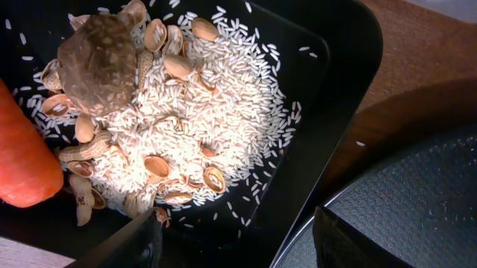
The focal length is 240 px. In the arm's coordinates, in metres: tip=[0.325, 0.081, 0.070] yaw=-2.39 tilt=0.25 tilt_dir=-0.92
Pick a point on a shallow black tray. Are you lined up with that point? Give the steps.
Shallow black tray: pixel (327, 45)
Spot straight below the gripper: (235, 161)
Offset right in the image ≈ 0.058 m
Offset up in the image ≈ 0.077 m
Image right, in the arm's axes = (cos(yaw), sin(yaw)) = (cos(-2.39), sin(-2.39)) = (-0.731, -0.683)
Image up, in the arm's axes = (-sin(yaw), cos(yaw)) = (0.683, -0.731)
Move = offset right × image right + offset up × image up = 0.058 × (-0.731, -0.683) + 0.077 × (0.683, -0.731) = (0.010, -0.096) m
Target = tip + move = (0.325, 0.081) + (0.010, -0.096) = (0.335, -0.015) m
Length of the move = √(0.010² + (-0.096)²) = 0.097 m
Lined up (within 0.02 m)? 0.097 ≥ 0.02, so no
